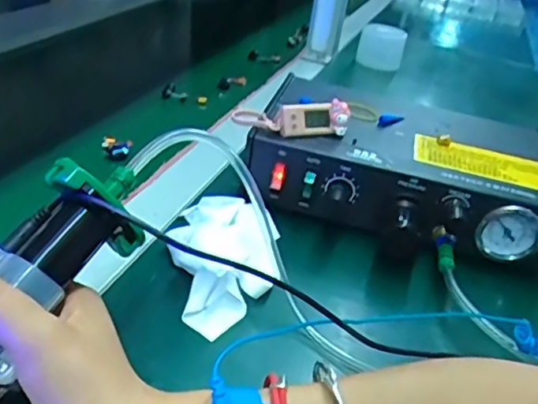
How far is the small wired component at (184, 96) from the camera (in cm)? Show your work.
Opposite edges: (162, 90), (207, 98)
Actual size ≈ 5.2 cm
Size in the image = √((207 − 162)² + (98 − 90)²) = 46 px
Focal length ≈ 580 px
Distance from the camera = focal length × actual size / size in the image = 580 × 5.2 / 46 = 65.6 cm
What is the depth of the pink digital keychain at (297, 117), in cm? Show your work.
Opposite edges: (231, 117), (350, 115)
Actual size ≈ 9.0 cm
Size in the image = √((350 − 231)² + (117 − 115)²) = 119 px
Distance from the camera = focal length × actual size / size in the image = 580 × 9.0 / 119 = 43.9 cm
